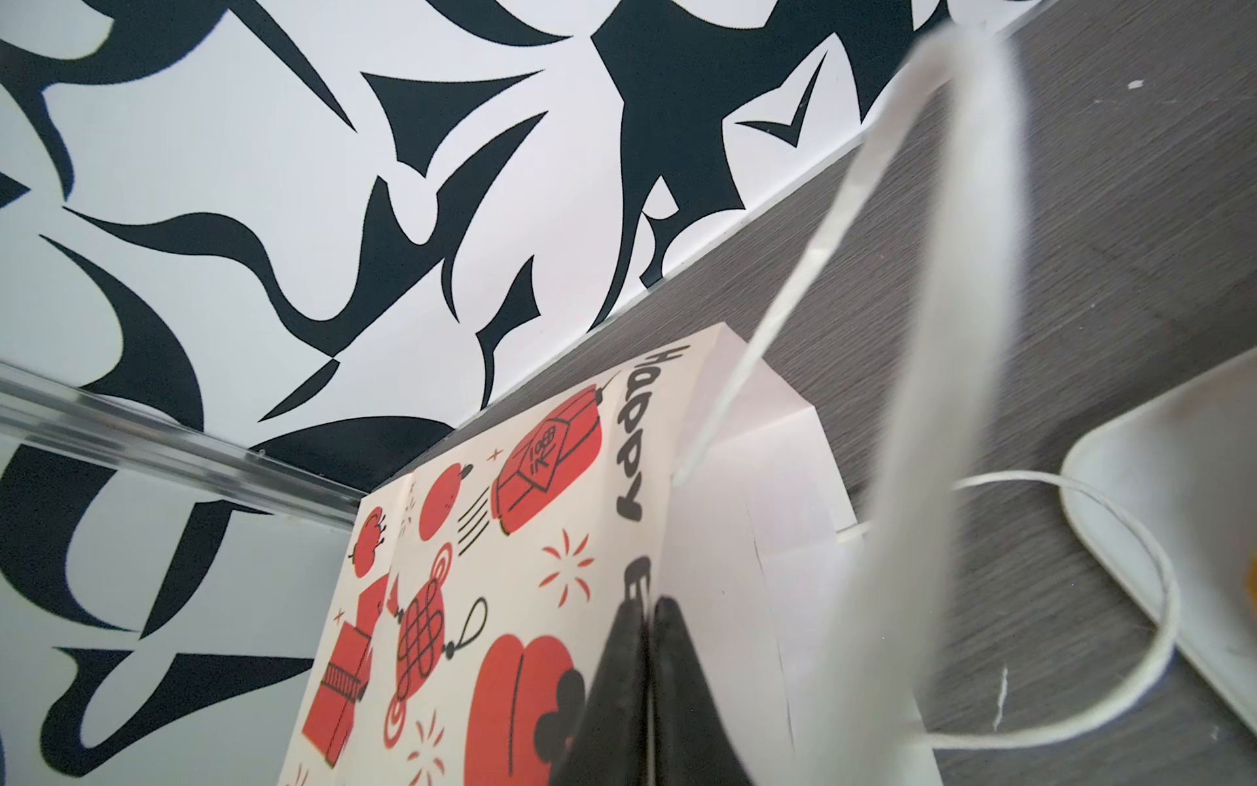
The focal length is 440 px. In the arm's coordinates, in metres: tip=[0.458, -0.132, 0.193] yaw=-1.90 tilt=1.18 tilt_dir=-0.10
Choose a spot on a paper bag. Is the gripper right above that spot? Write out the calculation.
Paper bag: pixel (539, 525)
Spot straight below the gripper: (811, 688)
Offset right in the picture ≈ -0.034 m
Offset up in the picture ≈ 0.029 m
Picture right, in the arm's axes = (cos(yaw), sin(yaw)) = (cos(-1.90), sin(-1.90)) = (-0.323, -0.946)
Picture up, in the arm's axes = (-sin(yaw), cos(yaw)) = (0.946, -0.323)
Move = offset right * picture right + offset up * picture up = -0.034 * (-0.323, -0.946) + 0.029 * (0.946, -0.323) = (0.038, 0.023) m
New position = tip + move = (0.458, -0.132) + (0.038, 0.023) = (0.496, -0.109) m
Length of the move = sqrt(0.038^2 + 0.023^2) = 0.044 m
Lined up (within 0.02 m)? 0.044 >= 0.02, so no
